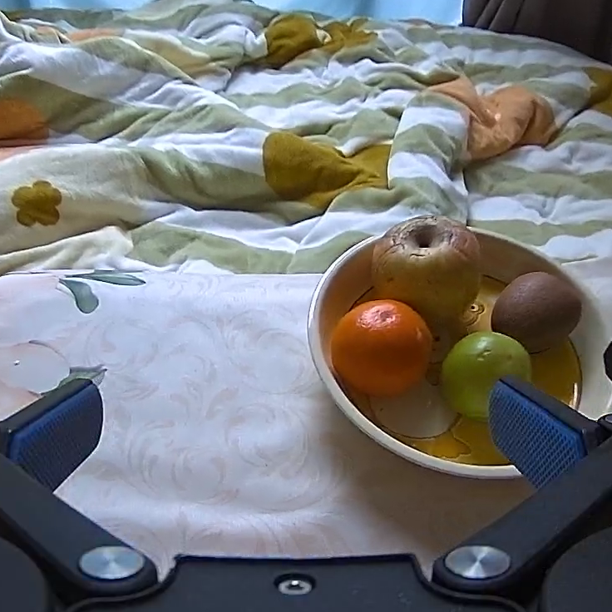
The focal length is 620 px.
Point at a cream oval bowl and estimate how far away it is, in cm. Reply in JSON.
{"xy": [343, 287], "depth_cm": 40.0}
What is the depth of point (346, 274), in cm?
40.2
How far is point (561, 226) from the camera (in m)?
0.79
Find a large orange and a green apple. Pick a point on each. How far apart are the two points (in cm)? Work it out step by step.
Large orange: at (380, 343), depth ≈ 33.4 cm
Green apple: at (482, 358), depth ≈ 32.5 cm
Gap across the image ≈ 5.7 cm
Depth gap = 33.4 - 32.5 = 0.9 cm
Total distance = sqrt(gap across the image^2 + depth gap^2) = sqrt(5.7^2 + 0.9^2) = 5.8 cm
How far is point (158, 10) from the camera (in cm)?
121.6
